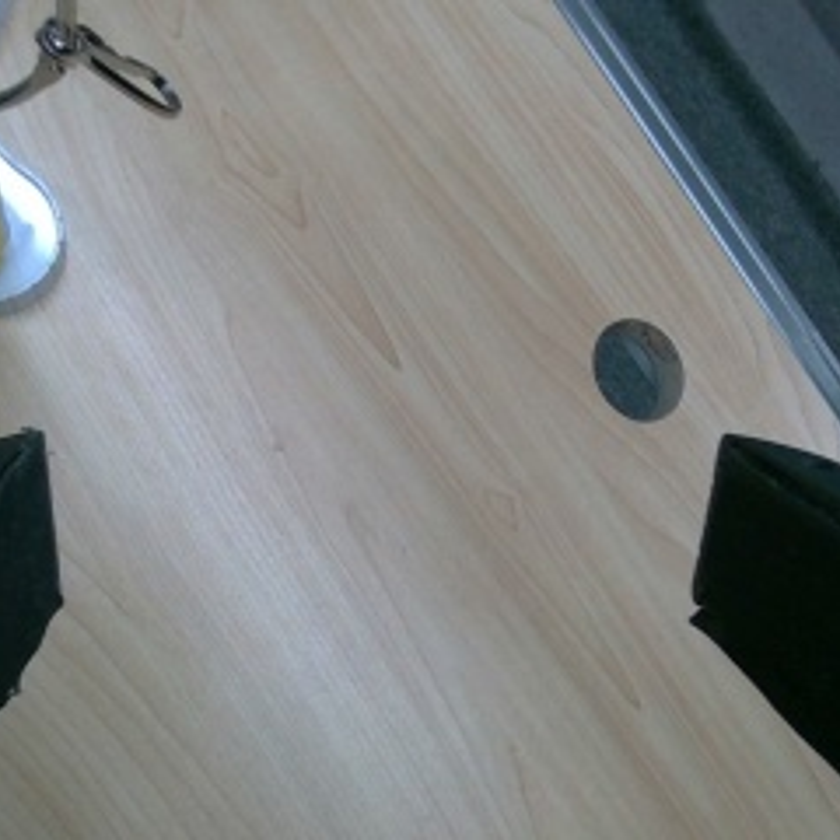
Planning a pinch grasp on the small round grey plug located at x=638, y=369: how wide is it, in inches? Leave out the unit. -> 2.0
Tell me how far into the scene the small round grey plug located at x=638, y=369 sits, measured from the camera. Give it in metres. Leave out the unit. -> 0.357
